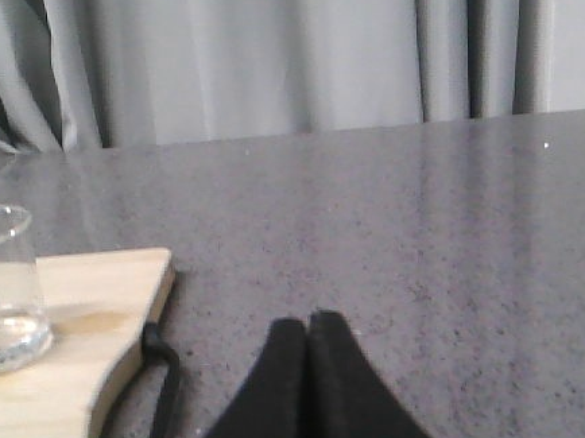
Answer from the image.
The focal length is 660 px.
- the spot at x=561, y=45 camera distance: 673 mm
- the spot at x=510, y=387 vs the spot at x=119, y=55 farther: the spot at x=119, y=55
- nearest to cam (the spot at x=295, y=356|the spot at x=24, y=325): the spot at x=295, y=356
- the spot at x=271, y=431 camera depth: 79 mm
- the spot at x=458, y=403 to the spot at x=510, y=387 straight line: 25 mm
